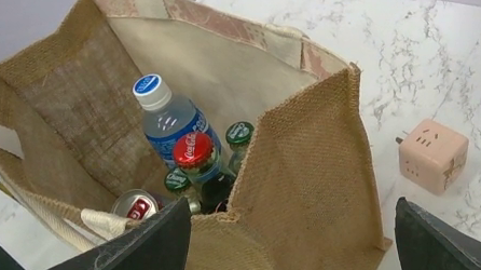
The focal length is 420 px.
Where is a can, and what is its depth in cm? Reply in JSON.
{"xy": [137, 204], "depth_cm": 40.1}
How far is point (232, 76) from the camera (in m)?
0.430
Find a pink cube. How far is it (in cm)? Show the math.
Position in the image: (434, 150)
Endpoints: (405, 139), (460, 171)
Size in pixels = √((460 - 405)² + (171 - 139)²) = 64 px
Real size ≈ 7.2 cm
Distance = focal length × real size / size in pixels = 420 × 7.2 / 64 = 47.2 cm
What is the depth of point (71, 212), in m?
0.263
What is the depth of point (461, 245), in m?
0.100
